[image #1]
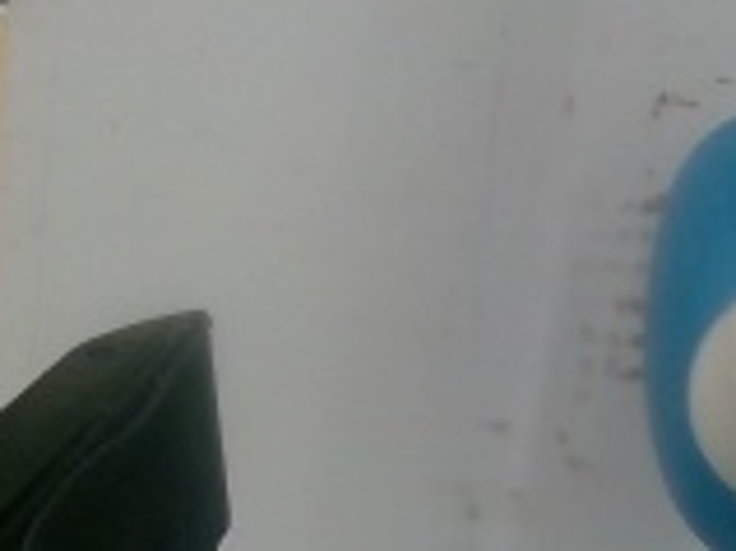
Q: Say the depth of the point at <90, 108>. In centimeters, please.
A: ~40.9 centimetres
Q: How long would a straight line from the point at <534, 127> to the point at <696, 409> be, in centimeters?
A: ~21.2 centimetres
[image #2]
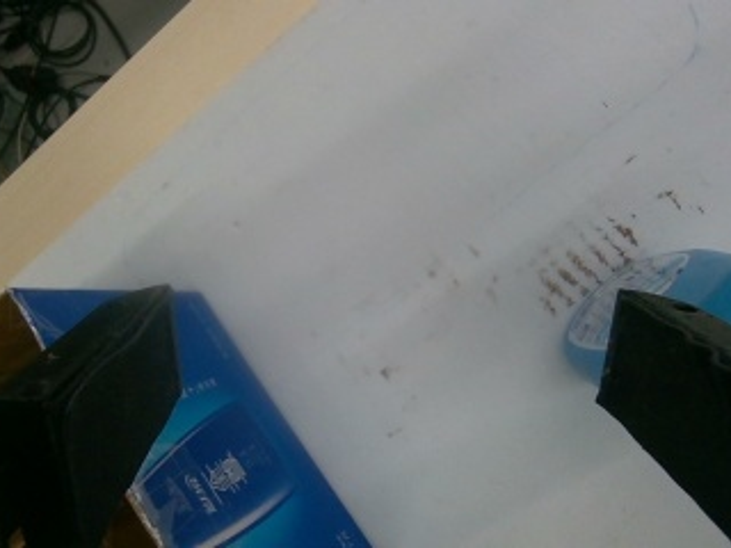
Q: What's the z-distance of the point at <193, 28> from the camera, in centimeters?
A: ~40.3 centimetres
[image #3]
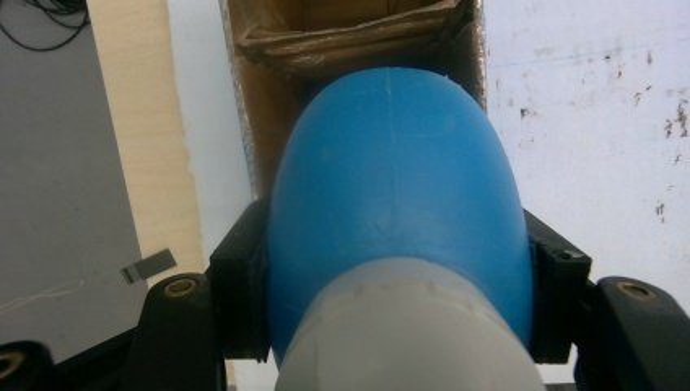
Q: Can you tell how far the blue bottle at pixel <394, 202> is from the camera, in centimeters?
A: ~7.1 centimetres
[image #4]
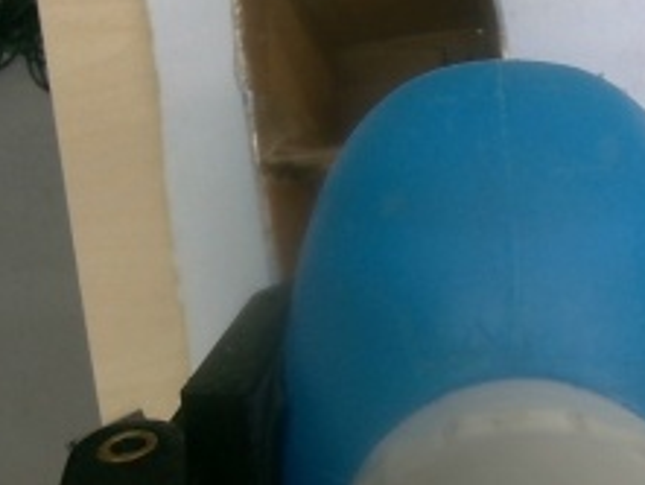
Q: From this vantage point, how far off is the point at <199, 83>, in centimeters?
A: ~45.7 centimetres
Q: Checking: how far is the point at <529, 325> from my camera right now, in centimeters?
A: ~6.8 centimetres
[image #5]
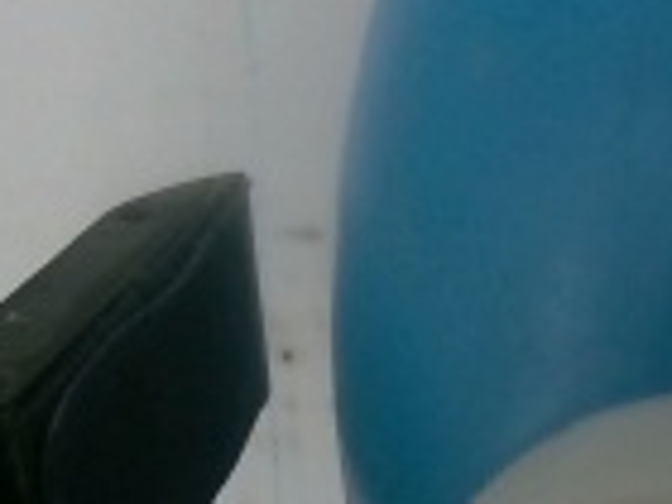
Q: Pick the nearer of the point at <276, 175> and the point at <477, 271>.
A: The point at <477, 271>
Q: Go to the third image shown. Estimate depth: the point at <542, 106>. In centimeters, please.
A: ~29.5 centimetres
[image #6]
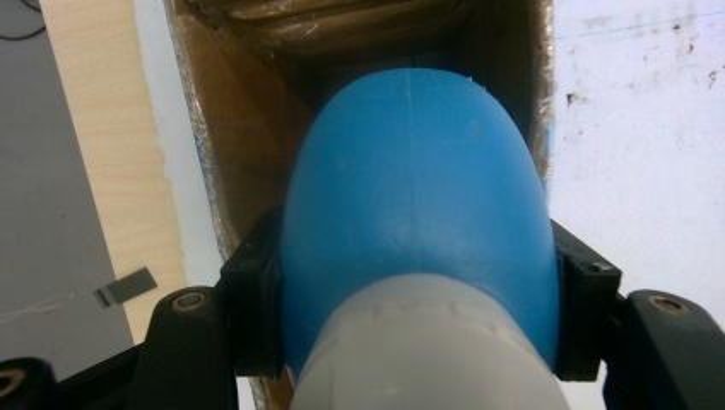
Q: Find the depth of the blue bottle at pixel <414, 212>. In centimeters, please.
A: ~7.2 centimetres
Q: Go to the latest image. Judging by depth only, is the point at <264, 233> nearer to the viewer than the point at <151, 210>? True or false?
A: True
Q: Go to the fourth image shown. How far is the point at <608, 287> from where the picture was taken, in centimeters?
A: ~6.9 centimetres
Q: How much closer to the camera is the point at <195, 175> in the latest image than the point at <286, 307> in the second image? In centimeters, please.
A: 6.7 centimetres
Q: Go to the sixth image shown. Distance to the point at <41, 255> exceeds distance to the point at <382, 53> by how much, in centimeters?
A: ~82.2 centimetres
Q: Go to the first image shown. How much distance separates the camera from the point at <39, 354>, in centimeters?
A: ~41.7 centimetres
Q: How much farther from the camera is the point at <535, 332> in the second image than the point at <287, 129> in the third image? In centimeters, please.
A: 12.7 centimetres
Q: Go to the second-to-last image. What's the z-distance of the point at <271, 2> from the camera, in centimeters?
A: ~23.4 centimetres
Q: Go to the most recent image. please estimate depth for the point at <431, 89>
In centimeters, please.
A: ~8.4 centimetres
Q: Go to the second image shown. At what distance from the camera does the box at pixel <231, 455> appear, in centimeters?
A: ~26.9 centimetres
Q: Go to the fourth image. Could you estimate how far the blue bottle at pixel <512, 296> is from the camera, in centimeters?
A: ~6.9 centimetres
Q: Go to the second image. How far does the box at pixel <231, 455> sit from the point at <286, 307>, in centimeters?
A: ~12.0 centimetres
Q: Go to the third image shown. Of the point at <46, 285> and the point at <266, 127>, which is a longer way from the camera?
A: The point at <46, 285>
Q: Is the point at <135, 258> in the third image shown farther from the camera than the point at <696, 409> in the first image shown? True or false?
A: True
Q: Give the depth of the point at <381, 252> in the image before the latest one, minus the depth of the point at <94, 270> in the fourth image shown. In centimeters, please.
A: -40.7 centimetres
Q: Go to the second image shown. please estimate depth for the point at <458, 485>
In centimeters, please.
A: ~33.5 centimetres
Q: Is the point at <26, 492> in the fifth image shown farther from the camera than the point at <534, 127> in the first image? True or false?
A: False
